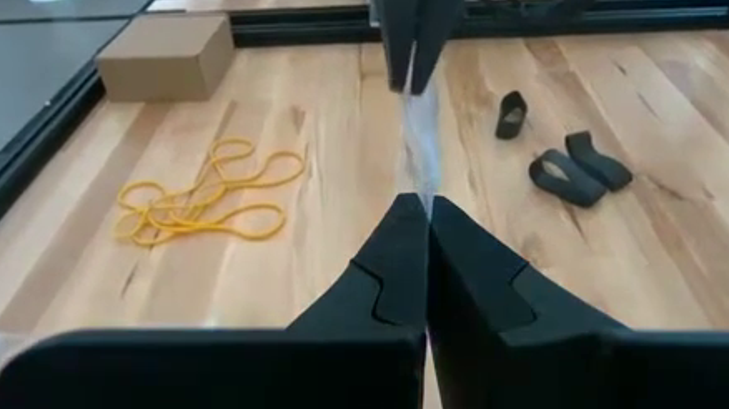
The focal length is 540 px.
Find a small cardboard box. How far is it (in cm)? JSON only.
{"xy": [163, 52], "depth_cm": 52.4}
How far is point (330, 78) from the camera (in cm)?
57.2
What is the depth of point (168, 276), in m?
0.353
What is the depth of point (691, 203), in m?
0.391
